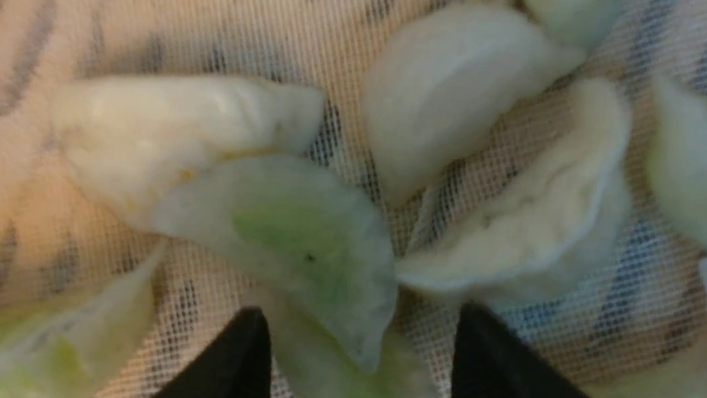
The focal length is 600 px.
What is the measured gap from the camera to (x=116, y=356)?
11.0 centimetres

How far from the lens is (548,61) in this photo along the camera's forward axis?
10.7 cm

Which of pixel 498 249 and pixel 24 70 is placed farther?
pixel 24 70

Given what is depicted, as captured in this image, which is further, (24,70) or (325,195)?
(24,70)

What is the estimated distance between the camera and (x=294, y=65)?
12.1cm

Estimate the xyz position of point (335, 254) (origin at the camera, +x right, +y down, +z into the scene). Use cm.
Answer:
(-0.3, 1.0, 10.5)

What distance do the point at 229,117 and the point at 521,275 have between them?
56 millimetres

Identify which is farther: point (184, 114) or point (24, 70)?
point (24, 70)

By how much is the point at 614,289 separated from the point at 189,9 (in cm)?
10.2

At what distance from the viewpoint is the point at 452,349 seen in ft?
0.39

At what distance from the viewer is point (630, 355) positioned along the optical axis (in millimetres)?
113

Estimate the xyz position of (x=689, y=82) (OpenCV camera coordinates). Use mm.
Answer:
(66, -23, 119)

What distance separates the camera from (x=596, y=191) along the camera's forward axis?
0.10 m

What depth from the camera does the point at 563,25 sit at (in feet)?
0.35

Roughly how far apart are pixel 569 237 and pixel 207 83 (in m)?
0.07

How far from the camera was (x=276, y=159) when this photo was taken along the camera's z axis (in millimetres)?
106

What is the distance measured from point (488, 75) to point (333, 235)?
38 millimetres

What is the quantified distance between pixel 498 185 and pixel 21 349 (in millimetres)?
90

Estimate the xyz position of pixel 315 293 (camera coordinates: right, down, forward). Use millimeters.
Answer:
(-7, 16, 105)

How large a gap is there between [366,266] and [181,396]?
0.04 metres

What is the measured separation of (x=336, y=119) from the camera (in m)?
0.12
